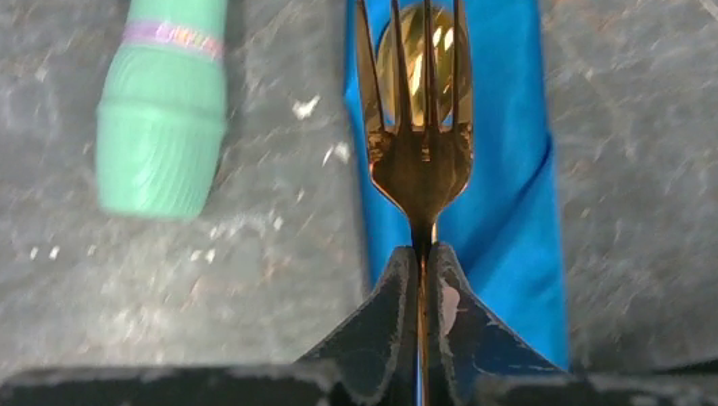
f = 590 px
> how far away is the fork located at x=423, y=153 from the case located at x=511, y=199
12.3 cm
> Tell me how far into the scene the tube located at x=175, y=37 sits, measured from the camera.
21.8 cm
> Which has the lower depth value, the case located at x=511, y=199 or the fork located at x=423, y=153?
the fork
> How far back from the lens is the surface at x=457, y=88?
13.9 cm
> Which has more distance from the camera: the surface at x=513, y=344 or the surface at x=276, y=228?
the surface at x=276, y=228
